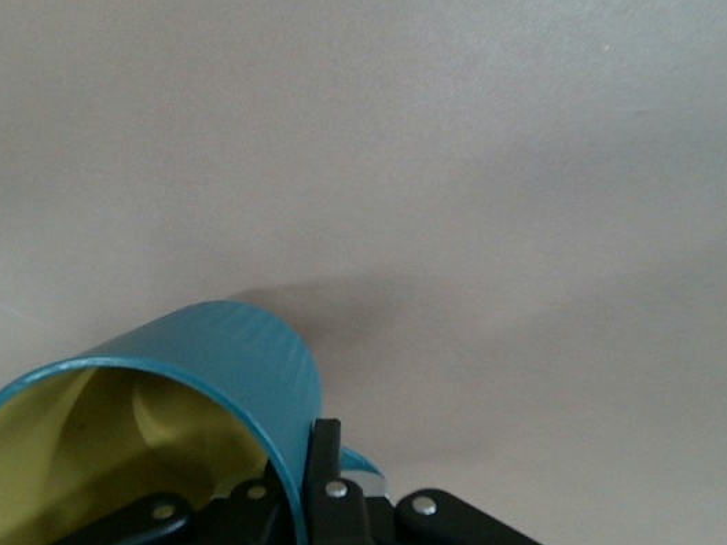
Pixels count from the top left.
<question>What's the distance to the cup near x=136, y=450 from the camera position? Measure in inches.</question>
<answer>7.3 in</answer>
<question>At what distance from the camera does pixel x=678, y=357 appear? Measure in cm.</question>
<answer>23.0 cm</answer>
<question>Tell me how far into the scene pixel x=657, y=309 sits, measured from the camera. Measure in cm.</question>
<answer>22.7 cm</answer>
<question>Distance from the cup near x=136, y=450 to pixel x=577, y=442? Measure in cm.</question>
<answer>18.1 cm</answer>
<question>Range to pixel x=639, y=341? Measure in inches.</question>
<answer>9.0 in</answer>
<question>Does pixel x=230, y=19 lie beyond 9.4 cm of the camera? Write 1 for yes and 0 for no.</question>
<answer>1</answer>
